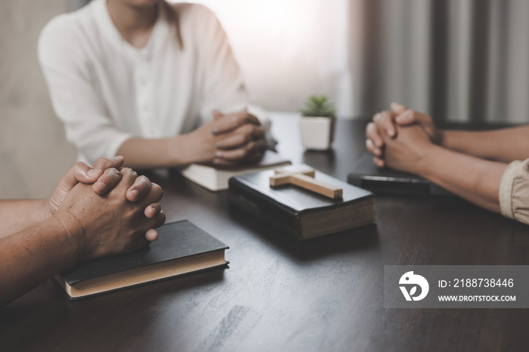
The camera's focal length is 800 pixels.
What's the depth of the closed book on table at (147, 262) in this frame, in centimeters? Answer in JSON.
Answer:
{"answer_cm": 94.4}
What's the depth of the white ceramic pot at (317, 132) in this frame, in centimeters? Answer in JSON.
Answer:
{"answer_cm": 165.4}
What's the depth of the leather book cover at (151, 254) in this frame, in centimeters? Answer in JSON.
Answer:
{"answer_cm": 96.6}
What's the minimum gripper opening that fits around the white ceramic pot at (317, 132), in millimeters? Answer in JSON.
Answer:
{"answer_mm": 78}
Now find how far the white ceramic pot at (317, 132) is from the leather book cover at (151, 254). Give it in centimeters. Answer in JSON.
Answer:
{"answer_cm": 75.4}
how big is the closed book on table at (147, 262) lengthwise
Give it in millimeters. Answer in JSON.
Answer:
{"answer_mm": 198}
